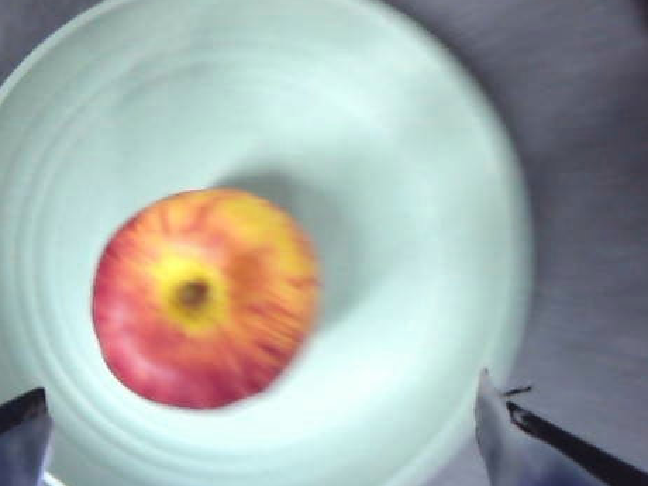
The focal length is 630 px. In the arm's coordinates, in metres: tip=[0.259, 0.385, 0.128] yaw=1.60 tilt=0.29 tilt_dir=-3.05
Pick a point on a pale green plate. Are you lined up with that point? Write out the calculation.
Pale green plate: at (278, 85)
Where the gripper would land: (270, 362)
Error right in the image ≈ 0.002 m
Error up in the image ≈ 0.089 m
Image right, in the arm's axes = (cos(yaw), sin(yaw)) = (cos(1.60), sin(1.60)) = (-0.029, 1.000)
Image up, in the arm's axes = (-sin(yaw), cos(yaw)) = (-1.000, -0.029)
Move = error right × image right + error up × image up = 0.002 × (-0.029, 1.000) + 0.089 × (-1.000, -0.029) = (-0.089, -0.001) m
Goal = tip + move = (0.259, 0.385) + (-0.089, -0.001) = (0.170, 0.384) m
Length of the move = √((-0.089)² + (-0.001)²) = 0.089 m
Lined up (within 0.02 m)? 0.089 ≥ 0.02, so no
